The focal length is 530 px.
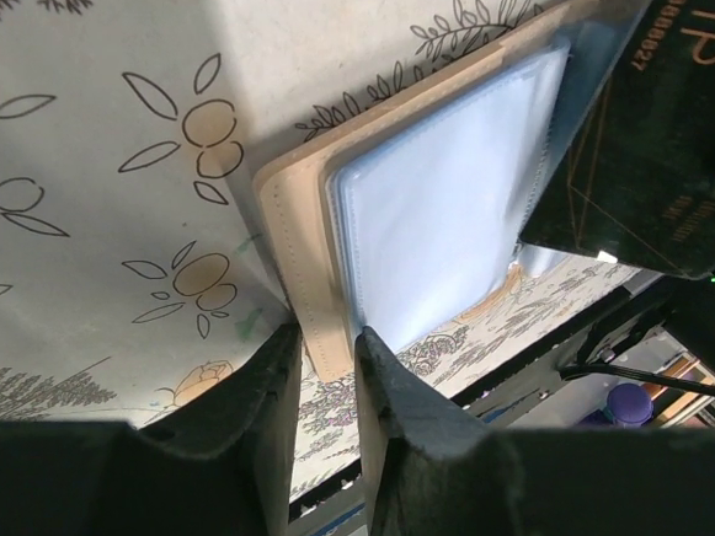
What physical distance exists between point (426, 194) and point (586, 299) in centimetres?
21.8

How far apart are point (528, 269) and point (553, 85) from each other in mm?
91

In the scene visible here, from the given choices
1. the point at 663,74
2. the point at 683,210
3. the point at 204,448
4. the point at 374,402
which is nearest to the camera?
the point at 204,448

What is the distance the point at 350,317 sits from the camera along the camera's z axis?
14.4 centimetres

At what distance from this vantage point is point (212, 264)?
0.367 ft

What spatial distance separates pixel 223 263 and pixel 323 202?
0.026 meters

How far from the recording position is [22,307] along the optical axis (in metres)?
0.091

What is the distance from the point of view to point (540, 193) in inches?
5.75

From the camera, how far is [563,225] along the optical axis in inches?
5.95

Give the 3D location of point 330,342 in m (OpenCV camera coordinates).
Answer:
(-0.008, 0.022, 0.154)

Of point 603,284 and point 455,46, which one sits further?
point 603,284

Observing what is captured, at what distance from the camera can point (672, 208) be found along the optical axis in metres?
0.137

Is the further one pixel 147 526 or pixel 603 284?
pixel 603 284

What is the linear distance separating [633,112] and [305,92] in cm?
7.6

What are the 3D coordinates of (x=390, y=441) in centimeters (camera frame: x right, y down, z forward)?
(0.4, 2.3, 7.0)

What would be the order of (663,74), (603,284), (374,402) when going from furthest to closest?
(603,284) → (663,74) → (374,402)

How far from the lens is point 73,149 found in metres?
0.077

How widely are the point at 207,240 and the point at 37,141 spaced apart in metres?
0.038

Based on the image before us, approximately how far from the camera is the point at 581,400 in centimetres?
60.3

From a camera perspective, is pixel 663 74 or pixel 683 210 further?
pixel 683 210

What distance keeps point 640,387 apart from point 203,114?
715 millimetres

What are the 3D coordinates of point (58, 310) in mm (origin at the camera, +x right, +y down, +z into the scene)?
(-56, 8, 96)

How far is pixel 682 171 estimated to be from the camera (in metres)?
0.129
